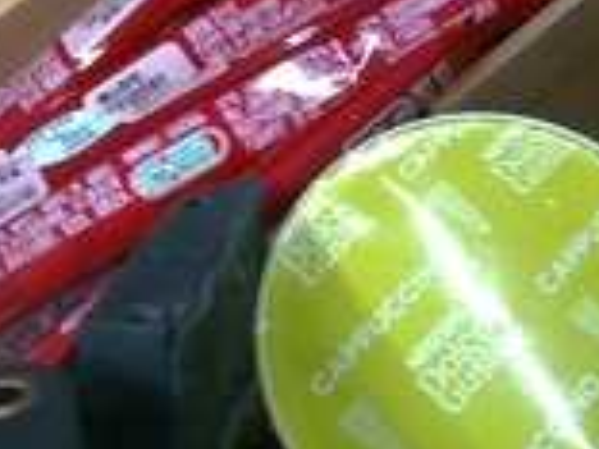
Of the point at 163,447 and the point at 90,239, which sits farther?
the point at 90,239

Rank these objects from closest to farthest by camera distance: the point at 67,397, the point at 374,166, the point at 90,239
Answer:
1. the point at 67,397
2. the point at 374,166
3. the point at 90,239

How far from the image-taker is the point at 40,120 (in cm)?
13.2

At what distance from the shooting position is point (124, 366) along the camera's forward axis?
0.07 meters

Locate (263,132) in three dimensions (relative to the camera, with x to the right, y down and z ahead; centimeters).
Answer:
(-0.5, -1.3, 11.6)

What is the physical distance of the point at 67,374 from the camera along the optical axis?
6.9cm

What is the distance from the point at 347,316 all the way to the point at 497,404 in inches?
0.81

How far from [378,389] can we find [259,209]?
0.078 feet

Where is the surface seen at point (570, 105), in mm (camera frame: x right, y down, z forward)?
(41, -18, 122)

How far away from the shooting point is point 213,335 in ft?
0.25

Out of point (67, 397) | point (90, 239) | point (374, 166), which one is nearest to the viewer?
point (67, 397)

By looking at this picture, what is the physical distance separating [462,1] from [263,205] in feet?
0.15

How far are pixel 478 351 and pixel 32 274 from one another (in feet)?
0.19

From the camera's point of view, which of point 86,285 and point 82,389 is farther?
point 86,285

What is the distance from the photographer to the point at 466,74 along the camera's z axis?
0.11 meters

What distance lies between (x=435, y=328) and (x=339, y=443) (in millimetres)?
16

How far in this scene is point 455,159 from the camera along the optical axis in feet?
0.29

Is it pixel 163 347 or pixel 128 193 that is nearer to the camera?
pixel 163 347

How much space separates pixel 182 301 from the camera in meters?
0.07

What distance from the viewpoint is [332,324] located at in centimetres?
8.3

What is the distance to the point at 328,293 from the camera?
0.08 meters

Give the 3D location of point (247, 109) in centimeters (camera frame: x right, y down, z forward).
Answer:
(-0.7, -1.6, 11.7)

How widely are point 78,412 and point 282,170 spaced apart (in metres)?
0.05
